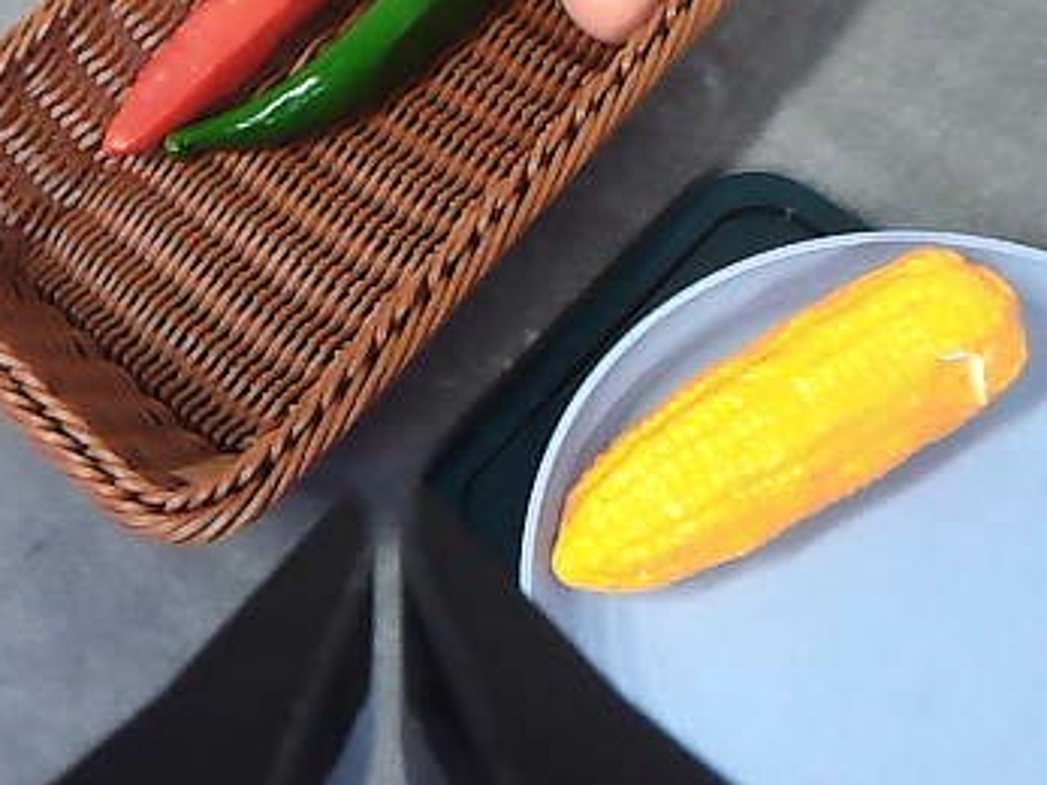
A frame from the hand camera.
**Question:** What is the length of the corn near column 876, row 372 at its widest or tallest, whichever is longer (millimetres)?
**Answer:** Roughly 137 millimeters at its longest.

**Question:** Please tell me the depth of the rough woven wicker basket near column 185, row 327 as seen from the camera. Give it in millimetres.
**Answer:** Somewhere near 444 millimeters.

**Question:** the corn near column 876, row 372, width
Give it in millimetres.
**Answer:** I'd put it at 44 millimeters.

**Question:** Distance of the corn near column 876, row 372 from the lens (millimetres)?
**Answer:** The depth is 339 millimeters.

